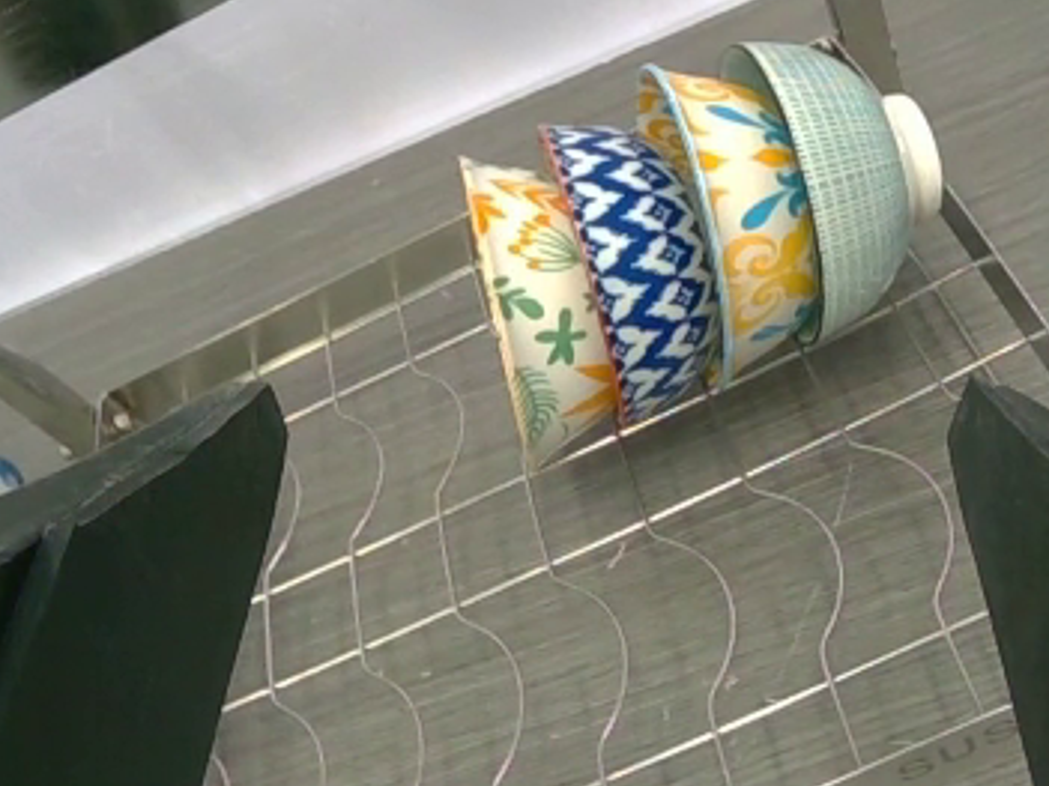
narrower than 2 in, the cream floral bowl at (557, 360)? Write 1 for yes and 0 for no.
1
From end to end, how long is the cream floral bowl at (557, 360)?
3.8 in.
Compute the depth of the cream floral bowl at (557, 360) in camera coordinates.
15.2 in.
